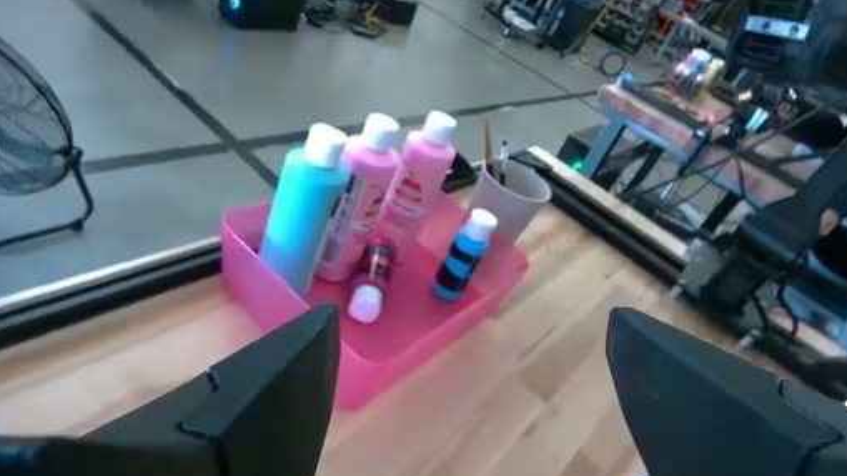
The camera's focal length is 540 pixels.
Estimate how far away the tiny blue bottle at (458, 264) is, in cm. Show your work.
Physical span ≈ 10.3 cm
Edge pixels: (440, 299), (487, 212)
Apparent span = √((487 − 440)² + (299 − 212)²) = 99 px
Distance from the camera = focal length × physical span ÷ apparent span = 540 × 10.3 ÷ 99 = 56.2 cm
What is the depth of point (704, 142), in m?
1.596
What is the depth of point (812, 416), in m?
0.063
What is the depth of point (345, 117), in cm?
290.0
